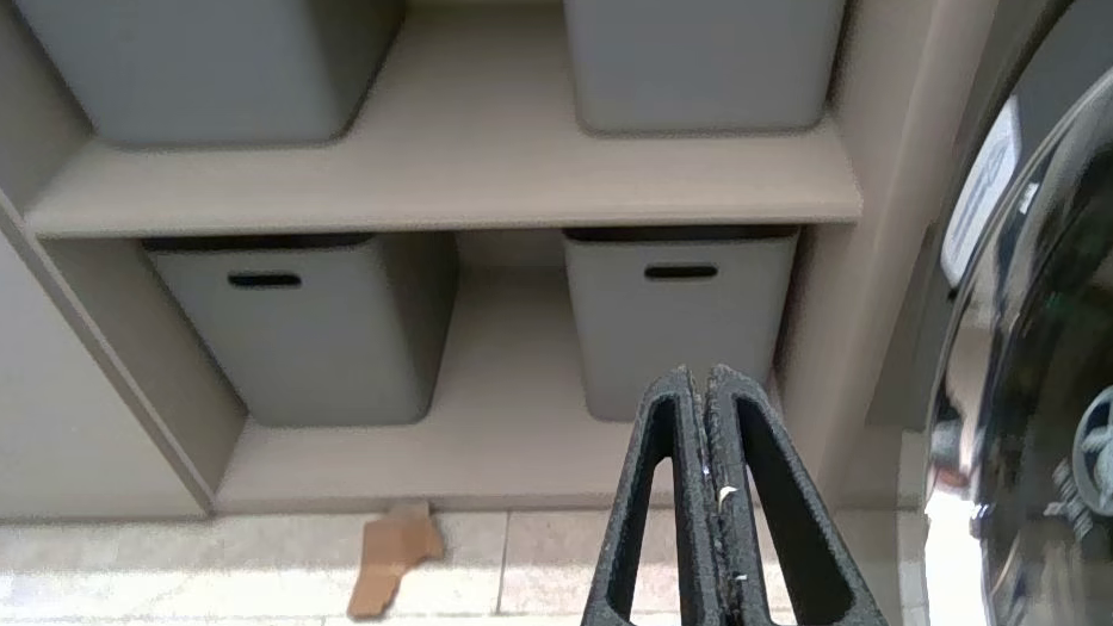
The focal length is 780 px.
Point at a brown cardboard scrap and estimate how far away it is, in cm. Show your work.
Location: (403, 541)
Edges: (353, 589), (430, 514)
Apparent size = √((430 - 353)² + (589 - 514)²) = 107 px
Physical size ≈ 12.4 cm
Distance from the camera = focal length × physical size / apparent size = 780 × 12.4 / 107 = 90.4 cm
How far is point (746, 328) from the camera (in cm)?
90.2
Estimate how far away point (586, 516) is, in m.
0.988
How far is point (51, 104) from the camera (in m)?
0.696
